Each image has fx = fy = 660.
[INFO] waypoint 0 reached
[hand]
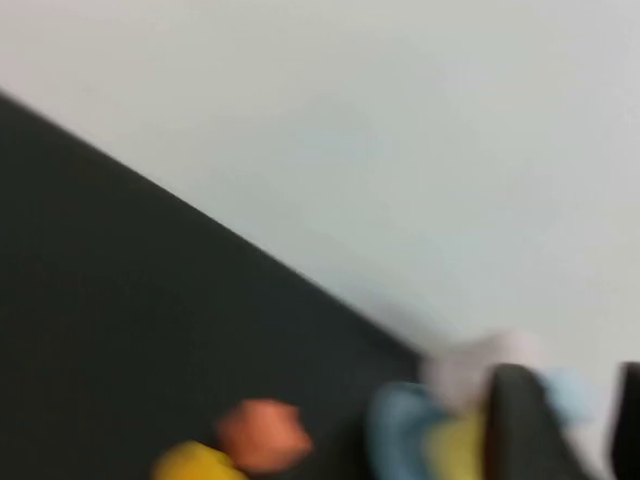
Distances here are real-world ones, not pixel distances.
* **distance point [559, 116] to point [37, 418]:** 521 mm
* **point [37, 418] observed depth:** 435 mm
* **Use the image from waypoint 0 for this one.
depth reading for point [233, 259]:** 712 mm
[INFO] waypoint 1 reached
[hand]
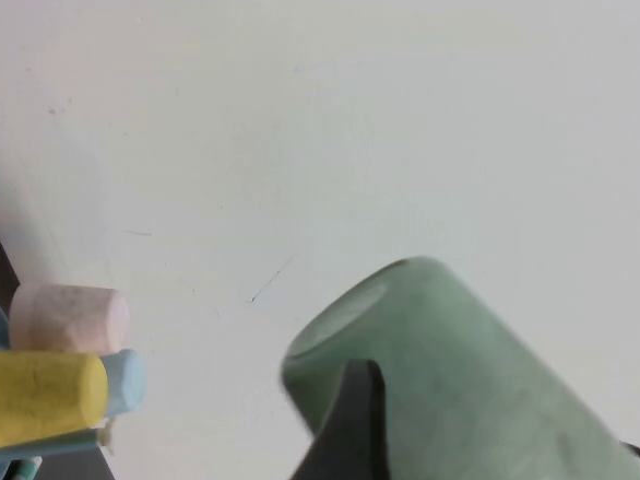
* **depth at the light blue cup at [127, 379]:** 623 mm
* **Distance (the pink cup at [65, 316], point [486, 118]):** 440 mm
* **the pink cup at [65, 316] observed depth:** 627 mm
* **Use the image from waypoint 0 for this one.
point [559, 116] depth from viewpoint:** 646 mm
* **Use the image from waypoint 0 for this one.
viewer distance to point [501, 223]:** 721 mm
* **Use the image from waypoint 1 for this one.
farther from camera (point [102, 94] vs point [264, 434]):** point [264, 434]
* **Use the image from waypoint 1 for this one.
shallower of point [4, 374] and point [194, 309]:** point [4, 374]
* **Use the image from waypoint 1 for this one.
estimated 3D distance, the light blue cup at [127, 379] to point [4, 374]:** 115 mm
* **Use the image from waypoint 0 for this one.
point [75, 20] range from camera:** 609 mm
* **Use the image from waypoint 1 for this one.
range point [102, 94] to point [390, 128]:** 278 mm
